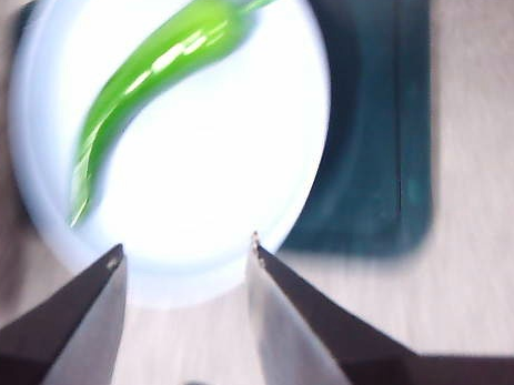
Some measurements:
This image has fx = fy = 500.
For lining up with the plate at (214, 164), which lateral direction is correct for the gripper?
right
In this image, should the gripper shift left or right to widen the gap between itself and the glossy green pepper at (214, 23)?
left
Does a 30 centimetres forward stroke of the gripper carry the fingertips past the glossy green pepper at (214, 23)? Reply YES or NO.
YES
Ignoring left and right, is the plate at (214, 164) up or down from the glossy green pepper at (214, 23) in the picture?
down
